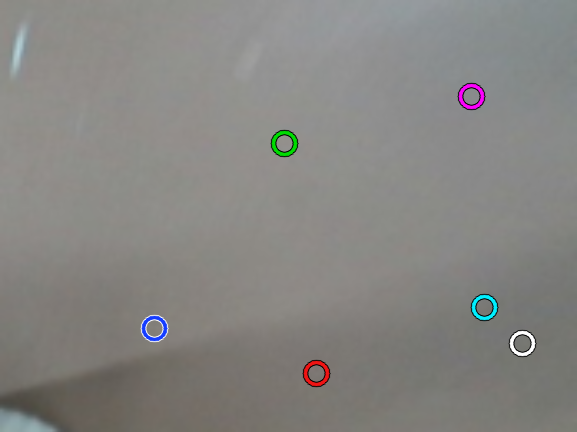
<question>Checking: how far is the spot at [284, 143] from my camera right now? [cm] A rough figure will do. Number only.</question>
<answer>23</answer>
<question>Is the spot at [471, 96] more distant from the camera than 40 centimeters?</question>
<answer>no</answer>
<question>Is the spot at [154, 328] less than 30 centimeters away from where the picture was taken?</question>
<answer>yes</answer>
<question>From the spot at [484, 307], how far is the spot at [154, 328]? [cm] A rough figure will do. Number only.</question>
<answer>9</answer>
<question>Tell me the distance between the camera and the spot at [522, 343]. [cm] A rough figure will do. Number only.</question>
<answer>24</answer>
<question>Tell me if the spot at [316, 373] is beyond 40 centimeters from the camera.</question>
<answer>no</answer>
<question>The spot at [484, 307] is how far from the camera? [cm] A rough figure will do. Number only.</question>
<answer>24</answer>
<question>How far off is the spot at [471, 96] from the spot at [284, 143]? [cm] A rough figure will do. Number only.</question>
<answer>5</answer>
